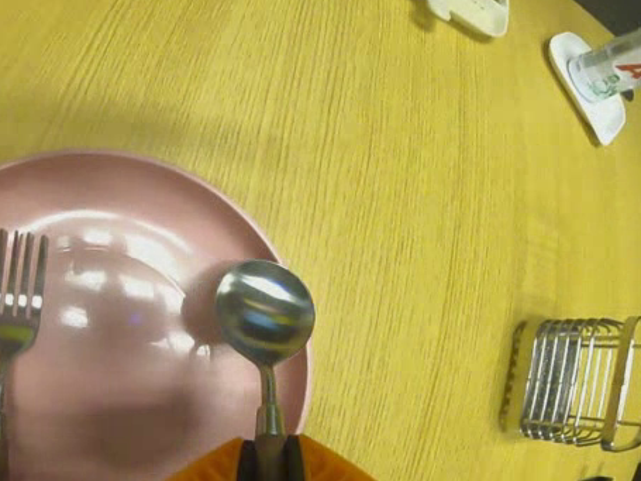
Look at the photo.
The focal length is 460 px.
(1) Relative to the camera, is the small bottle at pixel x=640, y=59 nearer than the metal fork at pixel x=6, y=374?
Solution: nope
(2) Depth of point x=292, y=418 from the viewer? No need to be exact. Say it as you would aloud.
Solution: two hundred thirteen millimetres
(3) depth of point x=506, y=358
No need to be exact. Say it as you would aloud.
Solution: three hundred thirty-four millimetres
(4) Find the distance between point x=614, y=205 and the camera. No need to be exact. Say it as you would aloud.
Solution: four hundred sixty-two millimetres
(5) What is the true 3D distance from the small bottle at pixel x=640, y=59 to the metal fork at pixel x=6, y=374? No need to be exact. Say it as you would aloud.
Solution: six hundred twenty-eight millimetres
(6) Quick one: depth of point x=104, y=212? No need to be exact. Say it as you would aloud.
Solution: two hundred eight millimetres
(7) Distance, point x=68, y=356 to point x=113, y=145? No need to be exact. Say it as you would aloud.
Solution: one hundred thirty millimetres
